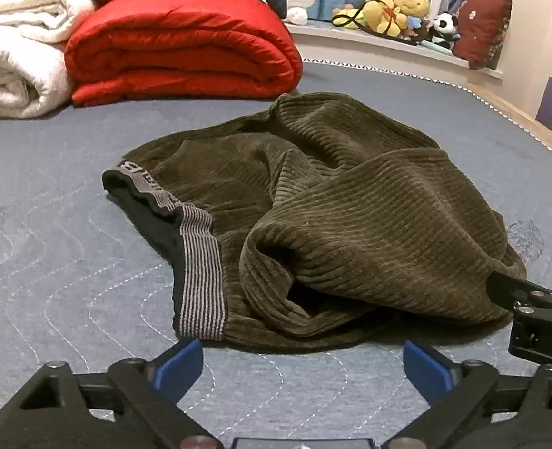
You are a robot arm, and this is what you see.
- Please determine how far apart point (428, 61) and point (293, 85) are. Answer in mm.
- approximately 859 millimetres
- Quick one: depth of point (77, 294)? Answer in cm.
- approximately 32.1 centimetres
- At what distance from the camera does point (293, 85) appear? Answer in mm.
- approximately 879 millimetres
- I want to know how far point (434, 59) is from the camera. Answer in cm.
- approximately 134.7 centimetres
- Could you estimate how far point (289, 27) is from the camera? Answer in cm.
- approximately 124.2 centimetres
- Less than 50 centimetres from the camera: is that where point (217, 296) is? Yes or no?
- yes
